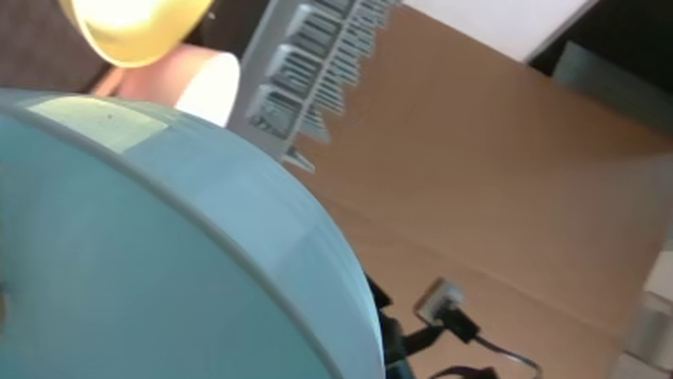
Seen from the camera, of the spot at pixel (30, 24) and the spot at pixel (308, 143) the further one is the spot at pixel (308, 143).
In camera coordinates, the spot at pixel (654, 245) has a depth of 1111 millimetres.
The front-to-back separation from the spot at pixel (522, 43) back to the spot at pixel (672, 350) is 1643 millimetres.
